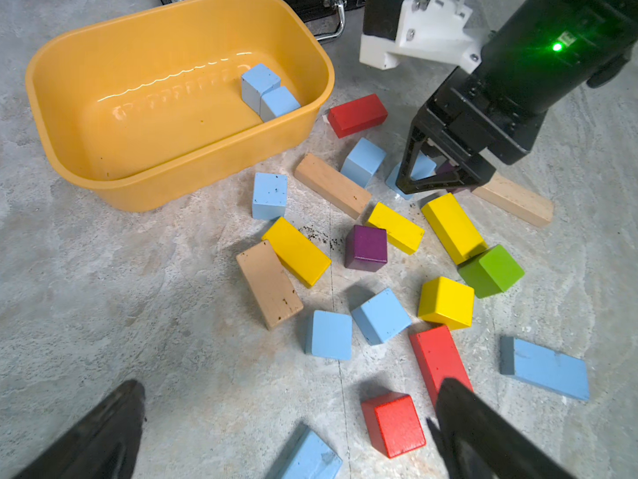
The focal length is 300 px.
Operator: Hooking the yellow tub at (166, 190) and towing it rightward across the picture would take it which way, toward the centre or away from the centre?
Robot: Toward the centre.
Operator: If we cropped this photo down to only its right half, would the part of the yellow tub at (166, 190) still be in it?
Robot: No.
